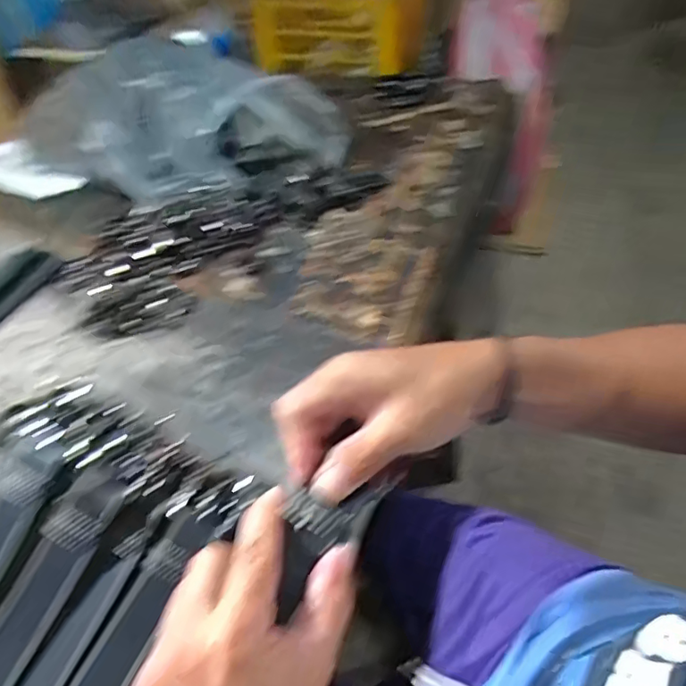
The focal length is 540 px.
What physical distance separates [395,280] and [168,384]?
26.9cm

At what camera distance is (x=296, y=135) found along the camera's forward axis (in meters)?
0.739

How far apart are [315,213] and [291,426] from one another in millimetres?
437

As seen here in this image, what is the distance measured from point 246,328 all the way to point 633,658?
0.434 metres

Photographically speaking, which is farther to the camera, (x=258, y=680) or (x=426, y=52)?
(x=426, y=52)

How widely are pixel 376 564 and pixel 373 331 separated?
252 millimetres

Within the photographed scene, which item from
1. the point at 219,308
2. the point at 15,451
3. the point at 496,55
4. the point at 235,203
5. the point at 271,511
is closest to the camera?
the point at 271,511

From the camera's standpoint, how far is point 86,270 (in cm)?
63.6

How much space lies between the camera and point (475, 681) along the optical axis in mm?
417

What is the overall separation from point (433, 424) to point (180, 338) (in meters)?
0.353

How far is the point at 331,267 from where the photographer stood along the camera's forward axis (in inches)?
24.61

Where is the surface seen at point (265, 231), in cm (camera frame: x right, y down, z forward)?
(-9.6, -13.8, 66.3)

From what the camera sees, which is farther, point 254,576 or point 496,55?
point 496,55

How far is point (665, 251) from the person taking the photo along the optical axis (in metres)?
1.784

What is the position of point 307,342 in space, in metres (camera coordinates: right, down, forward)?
(-0.037, 0.000, 0.564)

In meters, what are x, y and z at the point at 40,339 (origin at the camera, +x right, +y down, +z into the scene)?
(-0.335, -0.003, 0.593)

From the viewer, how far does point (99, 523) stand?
381 mm

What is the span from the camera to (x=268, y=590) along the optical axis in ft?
0.817

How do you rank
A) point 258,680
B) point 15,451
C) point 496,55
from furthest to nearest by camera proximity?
1. point 496,55
2. point 15,451
3. point 258,680

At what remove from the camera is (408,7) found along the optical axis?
97.4 centimetres

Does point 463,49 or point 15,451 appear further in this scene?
point 463,49

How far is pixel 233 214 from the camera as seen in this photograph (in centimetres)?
67.5

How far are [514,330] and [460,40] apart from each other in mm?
750
